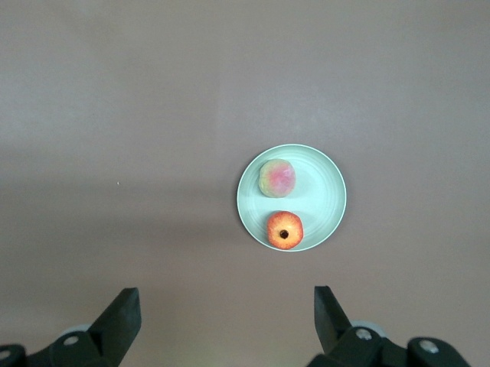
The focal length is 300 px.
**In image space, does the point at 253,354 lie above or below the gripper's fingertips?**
below

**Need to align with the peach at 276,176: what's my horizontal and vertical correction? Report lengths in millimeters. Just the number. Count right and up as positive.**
(71, 30)

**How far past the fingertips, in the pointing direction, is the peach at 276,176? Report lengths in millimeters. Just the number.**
396

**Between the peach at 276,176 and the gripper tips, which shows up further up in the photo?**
the peach at 276,176

